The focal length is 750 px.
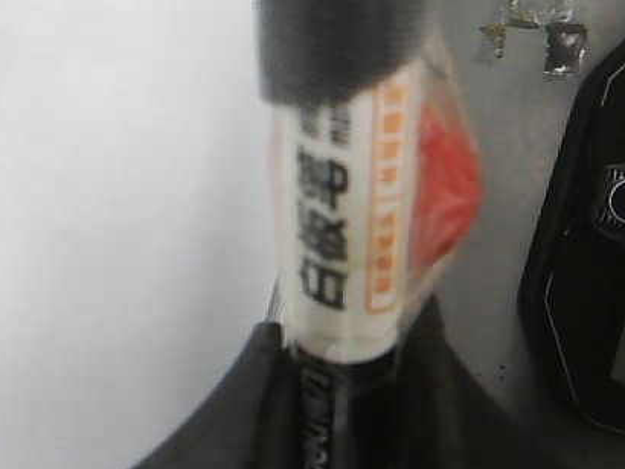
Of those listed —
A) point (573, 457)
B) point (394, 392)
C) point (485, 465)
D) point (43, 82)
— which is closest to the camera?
point (485, 465)

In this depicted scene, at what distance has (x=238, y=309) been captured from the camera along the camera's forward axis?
29.1 centimetres

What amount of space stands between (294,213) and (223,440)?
0.089 ft

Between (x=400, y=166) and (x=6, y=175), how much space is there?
18.1cm

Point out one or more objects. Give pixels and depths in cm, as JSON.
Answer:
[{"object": "tape scrap", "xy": [531, 22], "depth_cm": 95.9}, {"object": "board", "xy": [44, 181], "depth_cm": 24.0}, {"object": "marker", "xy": [340, 227], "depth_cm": 8.8}]

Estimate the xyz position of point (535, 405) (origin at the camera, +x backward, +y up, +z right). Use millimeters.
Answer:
(-958, -220, 287)

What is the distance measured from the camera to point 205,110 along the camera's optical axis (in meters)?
0.263

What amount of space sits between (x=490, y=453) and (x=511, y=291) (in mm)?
915

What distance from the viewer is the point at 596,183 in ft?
2.761

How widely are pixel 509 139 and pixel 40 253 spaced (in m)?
0.808

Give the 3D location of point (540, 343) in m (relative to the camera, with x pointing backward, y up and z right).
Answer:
(-0.915, -0.134, 0.281)

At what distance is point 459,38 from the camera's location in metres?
0.973

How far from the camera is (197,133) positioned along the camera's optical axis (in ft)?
0.867

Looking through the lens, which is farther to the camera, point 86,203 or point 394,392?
point 86,203

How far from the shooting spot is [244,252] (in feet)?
0.940

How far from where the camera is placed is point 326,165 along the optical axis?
8.4 cm

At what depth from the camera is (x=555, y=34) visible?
3.126 ft

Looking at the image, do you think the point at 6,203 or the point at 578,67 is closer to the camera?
the point at 6,203
